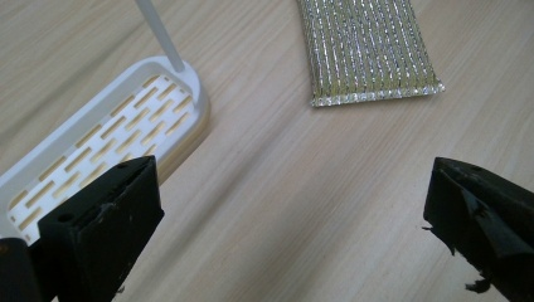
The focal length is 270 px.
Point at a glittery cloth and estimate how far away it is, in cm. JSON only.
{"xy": [369, 62], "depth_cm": 21.7}
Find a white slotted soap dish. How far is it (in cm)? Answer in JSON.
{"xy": [144, 118], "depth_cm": 19.9}
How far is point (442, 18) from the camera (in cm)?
23.0
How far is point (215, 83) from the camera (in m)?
0.219
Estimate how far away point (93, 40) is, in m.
0.240
